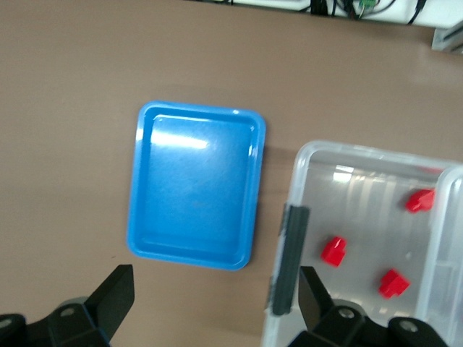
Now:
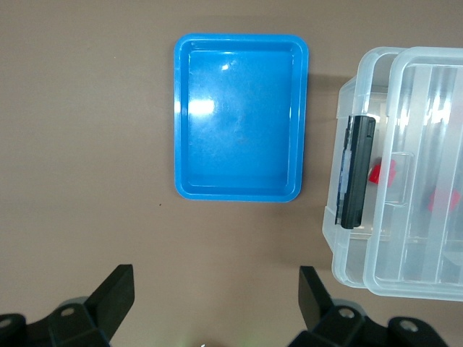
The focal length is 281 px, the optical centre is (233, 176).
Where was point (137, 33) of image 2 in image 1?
[109, 94]
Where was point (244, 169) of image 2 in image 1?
[197, 232]
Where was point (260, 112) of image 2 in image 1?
[216, 178]
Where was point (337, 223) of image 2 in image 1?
[269, 306]
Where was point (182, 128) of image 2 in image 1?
[140, 187]
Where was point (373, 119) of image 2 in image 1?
[307, 209]
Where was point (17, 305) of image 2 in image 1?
out of view
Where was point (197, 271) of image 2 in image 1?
[142, 329]
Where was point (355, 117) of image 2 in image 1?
[290, 206]
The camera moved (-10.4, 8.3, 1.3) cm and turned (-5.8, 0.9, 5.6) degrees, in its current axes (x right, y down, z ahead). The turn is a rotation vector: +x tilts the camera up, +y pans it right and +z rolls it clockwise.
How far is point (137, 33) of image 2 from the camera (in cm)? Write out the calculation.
In image 1: (109, 94)
Lens distortion: small
Corrected for the turn = (109, 94) rotated by (5.8, -0.9, -5.6) degrees = (90, 75)
Shift in x = 90 - 137 = -47 px
Pixels from centre = 90 - 233 = -143 px
Depth = (focal length × move right - pixels from centre × move ahead) / shift = (281 × (-10.4) - (-143) × 1.3) / (-47) = (-2922.4 - (-185.9)) / (-47) = -2736.5 / (-47) = 58.2 cm
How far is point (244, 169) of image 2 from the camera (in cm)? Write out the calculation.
In image 1: (197, 232)
Lens distortion: small
Corrected for the turn = (197, 232) rotated by (5.8, -0.9, -5.6) degrees = (197, 206)
Shift in x = 197 - 244 = -47 px
Pixels from centre = 197 - 233 = -36 px
Depth = (focal length × move right - pixels from centre × move ahead) / shift = (281 × (-10.4) - (-36) × 1.3) / (-47) = (-2922.4 - (-46.8)) / (-47) = -2875.6 / (-47) = 61.2 cm
